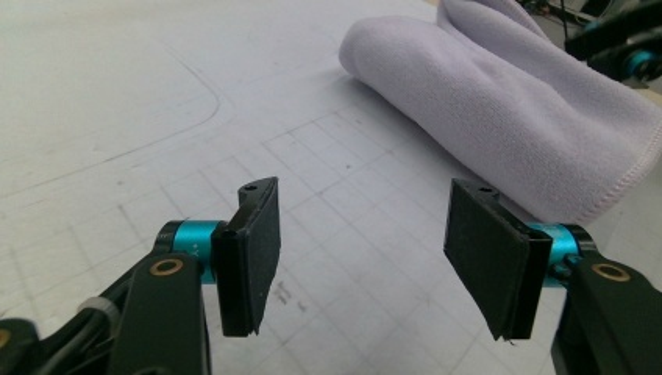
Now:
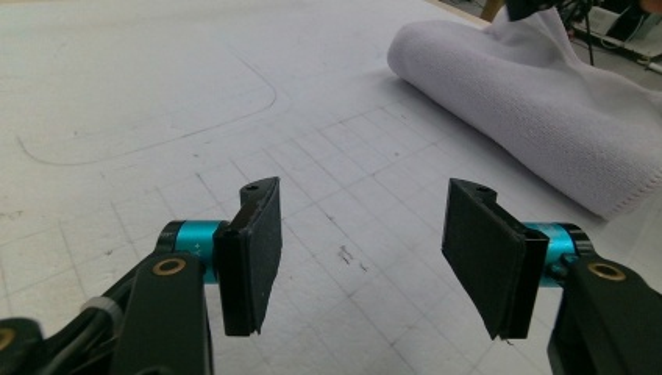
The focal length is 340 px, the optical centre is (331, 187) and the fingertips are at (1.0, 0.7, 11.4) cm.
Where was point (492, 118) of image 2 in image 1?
[450, 122]
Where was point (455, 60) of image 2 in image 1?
[409, 59]
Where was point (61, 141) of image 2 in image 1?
out of view
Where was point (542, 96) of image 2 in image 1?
[510, 95]
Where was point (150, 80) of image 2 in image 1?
[74, 93]
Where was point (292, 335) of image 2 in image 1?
out of view
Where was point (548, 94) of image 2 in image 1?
[517, 93]
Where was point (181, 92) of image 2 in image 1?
[110, 106]
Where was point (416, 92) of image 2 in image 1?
[371, 93]
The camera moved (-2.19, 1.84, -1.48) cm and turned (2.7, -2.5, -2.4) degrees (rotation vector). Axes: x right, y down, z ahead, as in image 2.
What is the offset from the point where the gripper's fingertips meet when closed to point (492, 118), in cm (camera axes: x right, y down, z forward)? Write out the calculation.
Same point in image 1: (450, 122)
Lens distortion: small
Without the rotation = (450, 122) rotated by (-2.7, 2.5, 2.4) degrees = (468, 143)
Parallax in y = 143 − 118 = 25 px
Pixels from centre = 143 − 187 = -44 px
Depth = (focal length × move down − pixels from centre × move ahead) / parallax = (340 × 1.84 − (-44) × (-1.48)) / 25 = (625.6 − 65.12) / 25 = 560.48 / 25 = 22.4 cm
Right of the camera = (x − centre x) × depth / focal length = (492 − 331) × 22.4 / 340 = 10.6 cm
Down from the camera = (y − centre y) × depth / focal length = (118 − 187) × 22.4 / 340 = -4.5 cm
Offset = (right, down, depth) − fingertips = (10.6, -4.5, 22.4) − (1.0, 0.7, 11.4) = (9.6, -5.2, 11.0) cm
Between the fingers? no
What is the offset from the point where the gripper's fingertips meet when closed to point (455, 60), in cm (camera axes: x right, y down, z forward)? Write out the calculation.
Same point in image 1: (409, 59)
Lens distortion: small
Without the rotation = (409, 59) rotated by (-2.7, 2.5, 2.4) degrees = (428, 79)
Parallax in x = 428 − 455 = -27 px
Pixels from centre = 428 − 331 = 97 px
Depth = (focal length × move right − pixels from centre × move ahead) / parallax = (340 × (-2.19) − 97 × (-1.48)) / (-27) = (-744.6 − (-143.56)) / (-27) = -601.04 / (-27) = 22.3 cm
Right of the camera = (x − centre x) × depth / focal length = (455 − 331) × 22.3 / 340 = 8.1 cm
Down from the camera = (y − centre y) × depth / focal length = (60 − 187) × 22.3 / 340 = -8.3 cm
Offset = (right, down, depth) − fingertips = (8.1, -8.3, 22.3) − (1.0, 0.7, 11.4) = (7.1, -9.0, 10.9) cm
Between the fingers? no
